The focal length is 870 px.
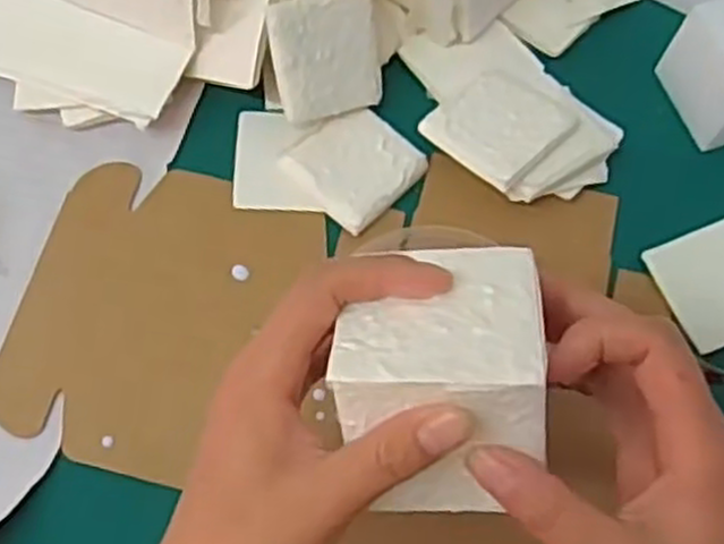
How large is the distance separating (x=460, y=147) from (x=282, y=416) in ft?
0.881

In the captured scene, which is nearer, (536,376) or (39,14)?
(536,376)

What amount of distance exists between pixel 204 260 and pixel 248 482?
23.6 cm

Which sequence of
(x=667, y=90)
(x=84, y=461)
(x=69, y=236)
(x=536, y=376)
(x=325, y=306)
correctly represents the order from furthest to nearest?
(x=667, y=90)
(x=69, y=236)
(x=84, y=461)
(x=325, y=306)
(x=536, y=376)

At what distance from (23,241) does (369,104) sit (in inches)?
8.71

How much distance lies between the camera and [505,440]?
28.5 cm

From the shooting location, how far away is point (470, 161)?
1.669 ft

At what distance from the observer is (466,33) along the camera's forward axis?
0.556 metres

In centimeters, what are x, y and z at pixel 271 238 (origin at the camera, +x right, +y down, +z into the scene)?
(-5.3, -1.9, 50.9)

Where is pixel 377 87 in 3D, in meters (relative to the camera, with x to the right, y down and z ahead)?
(0.010, -0.114, 0.543)

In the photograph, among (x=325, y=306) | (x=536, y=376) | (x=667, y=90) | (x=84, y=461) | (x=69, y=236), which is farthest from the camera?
(x=667, y=90)

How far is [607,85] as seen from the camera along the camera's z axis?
563 millimetres

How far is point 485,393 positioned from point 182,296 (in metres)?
0.262

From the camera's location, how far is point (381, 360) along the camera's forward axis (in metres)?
0.279

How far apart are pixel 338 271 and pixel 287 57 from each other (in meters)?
0.242

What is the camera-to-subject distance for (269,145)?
0.526m

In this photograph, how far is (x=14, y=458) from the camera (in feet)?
1.482

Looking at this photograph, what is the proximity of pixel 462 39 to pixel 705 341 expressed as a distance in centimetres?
23.6

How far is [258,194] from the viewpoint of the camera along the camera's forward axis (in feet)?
1.687

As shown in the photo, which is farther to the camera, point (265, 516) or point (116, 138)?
point (116, 138)

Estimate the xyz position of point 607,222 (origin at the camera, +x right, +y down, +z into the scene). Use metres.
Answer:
(0.147, -0.029, 0.525)

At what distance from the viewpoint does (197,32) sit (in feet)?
1.689

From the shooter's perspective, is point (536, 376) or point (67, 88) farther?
point (67, 88)
